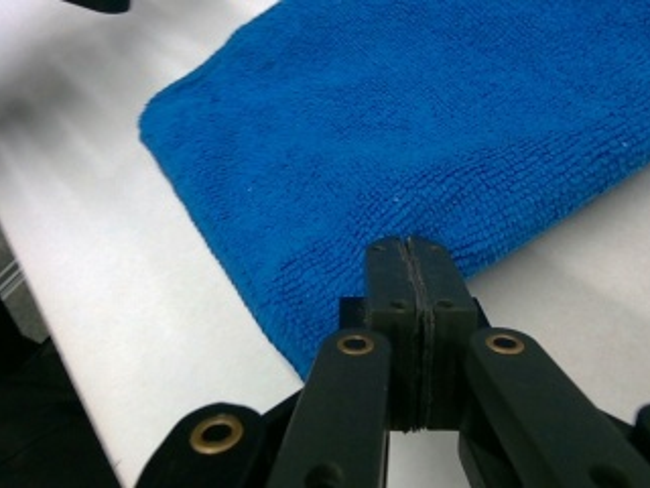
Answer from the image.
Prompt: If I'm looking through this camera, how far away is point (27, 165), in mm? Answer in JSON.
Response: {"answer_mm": 239}

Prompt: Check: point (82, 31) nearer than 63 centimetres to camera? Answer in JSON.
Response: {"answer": true}

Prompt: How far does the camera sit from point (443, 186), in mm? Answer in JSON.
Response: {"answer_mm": 111}

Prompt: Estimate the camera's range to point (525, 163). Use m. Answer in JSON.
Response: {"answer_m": 0.105}

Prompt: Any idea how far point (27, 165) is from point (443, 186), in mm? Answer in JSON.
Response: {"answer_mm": 224}

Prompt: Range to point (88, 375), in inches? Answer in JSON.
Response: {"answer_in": 6.4}

